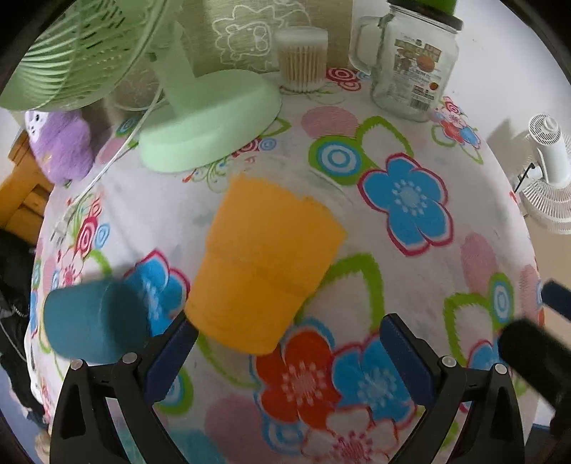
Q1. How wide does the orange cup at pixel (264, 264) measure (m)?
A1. 0.059 meters, roughly.

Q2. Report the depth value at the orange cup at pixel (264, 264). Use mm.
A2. Roughly 90 millimeters from the viewpoint.

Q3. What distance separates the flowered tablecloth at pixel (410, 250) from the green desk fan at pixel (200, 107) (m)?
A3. Straight line: 0.231 meters.

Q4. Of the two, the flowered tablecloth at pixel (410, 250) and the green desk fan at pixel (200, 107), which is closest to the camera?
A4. The nearer one is the flowered tablecloth.

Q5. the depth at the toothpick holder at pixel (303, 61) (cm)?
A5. I'd estimate 17.0 centimeters.

